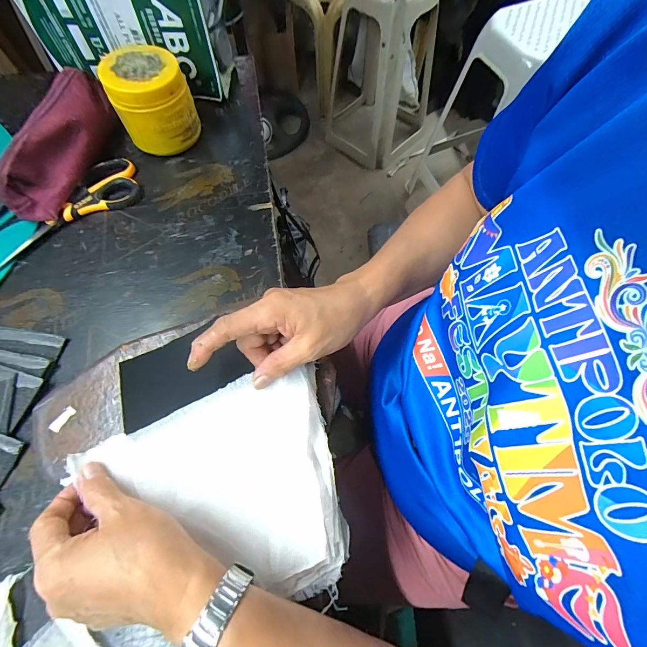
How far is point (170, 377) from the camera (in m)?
0.297
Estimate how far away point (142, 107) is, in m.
0.402
